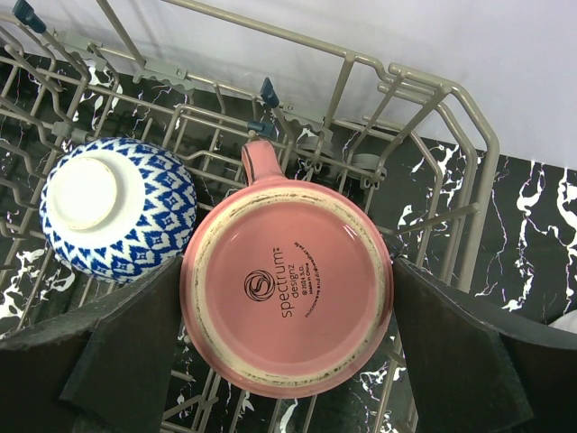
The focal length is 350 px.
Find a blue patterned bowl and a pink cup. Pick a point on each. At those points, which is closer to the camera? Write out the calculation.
Blue patterned bowl: at (119, 198), depth: about 23.2 cm
Pink cup: at (287, 277), depth: about 13.9 cm
Depths: 13.9 < 23.2
Closer: pink cup
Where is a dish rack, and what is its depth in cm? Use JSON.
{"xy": [421, 89], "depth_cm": 19.1}
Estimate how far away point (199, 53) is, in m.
0.267
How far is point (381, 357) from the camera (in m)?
0.315
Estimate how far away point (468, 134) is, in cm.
32.5
